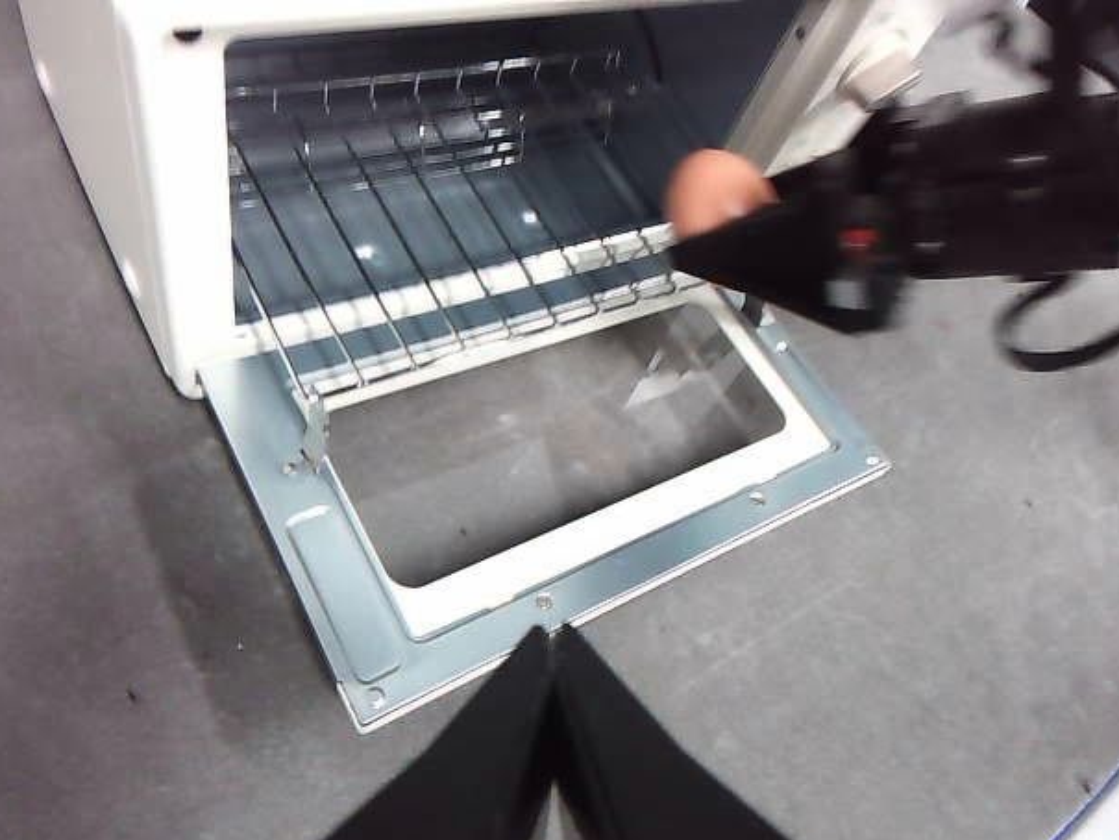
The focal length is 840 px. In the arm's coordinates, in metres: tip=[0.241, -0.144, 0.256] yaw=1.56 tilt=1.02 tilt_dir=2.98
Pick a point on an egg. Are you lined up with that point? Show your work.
Egg: pixel (716, 185)
Where the gripper would land if lowered straight down: below the image
Offset right in the image ≈ 0.085 m
Offset up in the image ≈ 0.239 m
Image right, in the arm's axes = (cos(yaw), sin(yaw)) = (cos(1.56), sin(1.56)) = (0.011, 1.000)
Image up, in the arm's axes = (-sin(yaw), cos(yaw)) = (-1.000, 0.011)
Move = offset right × image right + offset up × image up = 0.085 × (0.011, 1.000) + 0.239 × (-1.000, 0.011) = (-0.238, 0.088) m
New position = tip + move = (0.241, -0.144) + (-0.238, 0.088) = (0.003, -0.056) m
Distance to move = √((-0.238)² + 0.088²) = 0.254 m
Lined up (within 0.02 m)? 0.254 ≥ 0.02, so no
